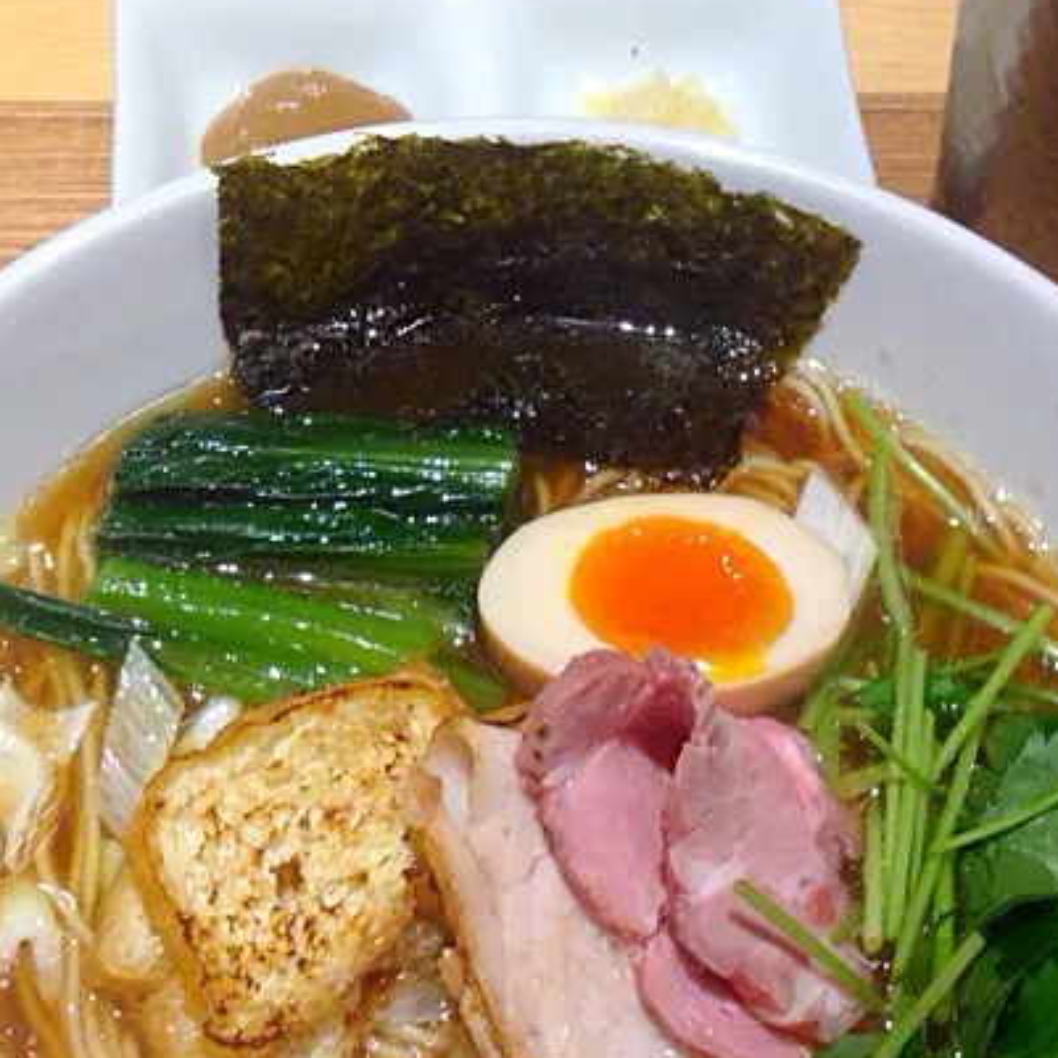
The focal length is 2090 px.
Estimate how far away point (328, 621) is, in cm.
31.4
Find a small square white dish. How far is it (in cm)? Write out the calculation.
Pixel: (489, 43)
Opposite edges: (114, 48), (842, 43)
Size in the image = √((842 - 114)² + (48 - 43)²) = 728 px
Actual size ≈ 13.5 cm
Distance = focal length · actual size / size in the image = 2090 · 13.5 / 728 = 38.8 cm
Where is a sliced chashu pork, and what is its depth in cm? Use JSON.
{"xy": [563, 1009], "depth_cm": 27.0}
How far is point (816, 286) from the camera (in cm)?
31.4
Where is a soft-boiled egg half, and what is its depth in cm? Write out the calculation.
Pixel: (671, 592)
Opposite edges: (481, 584), (850, 602)
Size in the image = √((850 - 481)² + (602 - 584)²) = 369 px
Actual size ≈ 5.5 cm
Distance = focal length · actual size / size in the image = 2090 · 5.5 / 369 = 31.2 cm
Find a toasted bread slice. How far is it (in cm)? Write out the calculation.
Pixel: (288, 853)
Opposite edges: (204, 1030), (399, 671)
Size in the image = √((399 - 204)² + (1030 - 671)²) = 409 px
Actual size ≈ 5.4 cm
Distance = focal length · actual size / size in the image = 2090 · 5.4 / 409 = 27.6 cm
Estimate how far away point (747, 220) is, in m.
0.31
